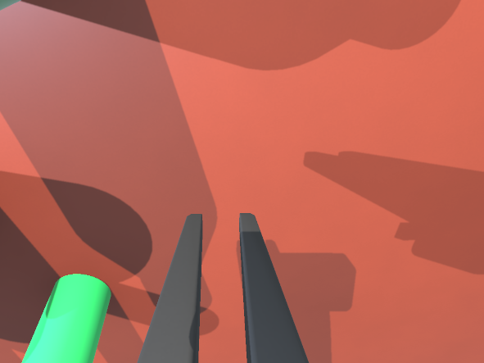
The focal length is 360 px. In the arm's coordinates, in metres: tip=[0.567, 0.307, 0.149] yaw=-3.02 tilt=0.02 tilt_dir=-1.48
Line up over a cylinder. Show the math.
Cylinder: pixel (68, 329)
Spot straight below the gripper: (219, 126)
Offset right in the image ≈ -0.072 m
Offset up in the image ≈ -0.090 m
Image right, in the arm's axes = (cos(yaw), sin(yaw)) = (cos(-3.02), sin(-3.02)) = (-0.993, -0.121)
Image up, in the arm's axes = (-sin(yaw), cos(yaw)) = (0.121, -0.993)
Move = offset right × image right + offset up × image up = -0.072 × (-0.993, -0.121) + (-0.090) × (0.121, -0.993) = (0.061, 0.098) m
Target = tip + move = (0.567, 0.307) + (0.061, 0.098) = (0.628, 0.405) m
Distance to move = √(0.061² + 0.098²) = 0.115 m
Lined up before moving (within 0.02 m)? 0.115 ≥ 0.02, so no
